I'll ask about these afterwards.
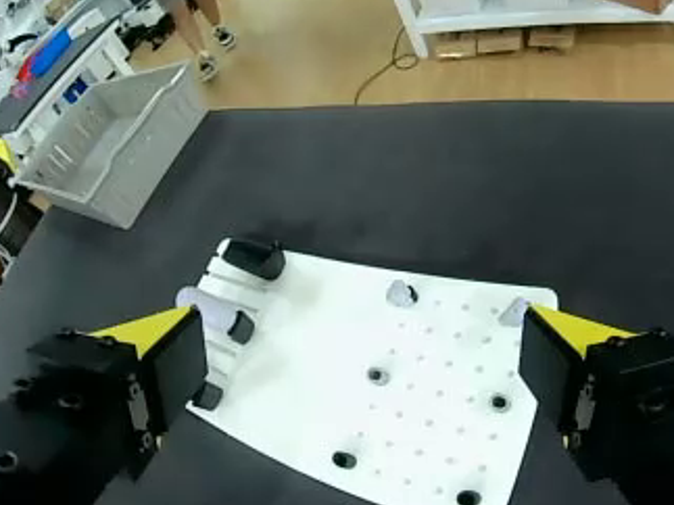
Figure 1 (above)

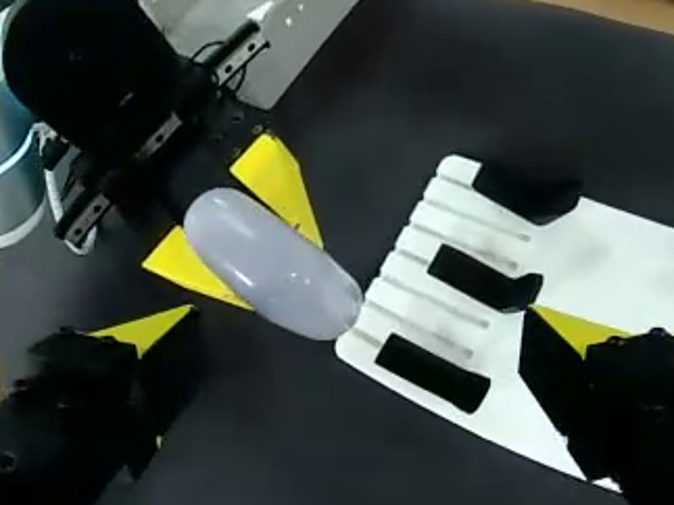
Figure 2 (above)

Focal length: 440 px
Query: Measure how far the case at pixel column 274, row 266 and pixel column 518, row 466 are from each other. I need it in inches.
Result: Roughly 7.7 inches.
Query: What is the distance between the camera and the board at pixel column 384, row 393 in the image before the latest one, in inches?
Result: Roughly 10.8 inches.
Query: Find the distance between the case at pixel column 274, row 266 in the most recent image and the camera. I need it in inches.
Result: Roughly 4.4 inches.
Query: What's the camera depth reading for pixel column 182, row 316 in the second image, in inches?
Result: Roughly 4.2 inches.
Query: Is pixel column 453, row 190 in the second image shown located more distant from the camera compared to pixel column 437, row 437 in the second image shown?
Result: Yes.
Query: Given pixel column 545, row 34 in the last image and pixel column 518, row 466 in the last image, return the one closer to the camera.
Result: Pixel column 518, row 466 in the last image.
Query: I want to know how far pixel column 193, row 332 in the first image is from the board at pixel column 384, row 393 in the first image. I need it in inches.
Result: Roughly 7.6 inches.
